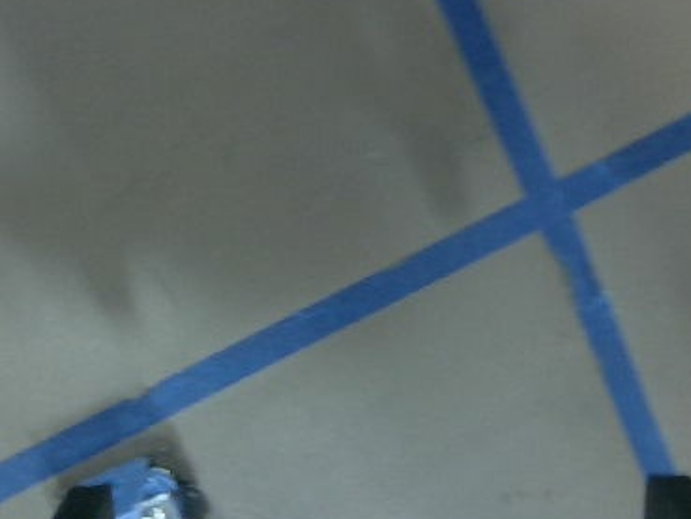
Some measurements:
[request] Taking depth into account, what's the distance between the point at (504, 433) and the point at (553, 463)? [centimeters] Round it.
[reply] 2cm
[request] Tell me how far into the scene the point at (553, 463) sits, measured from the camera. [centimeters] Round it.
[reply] 26cm
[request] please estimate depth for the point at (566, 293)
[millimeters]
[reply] 244mm
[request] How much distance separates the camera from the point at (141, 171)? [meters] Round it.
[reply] 0.21m
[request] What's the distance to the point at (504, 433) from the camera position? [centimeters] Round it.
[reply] 25cm
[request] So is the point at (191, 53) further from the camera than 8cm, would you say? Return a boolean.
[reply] true
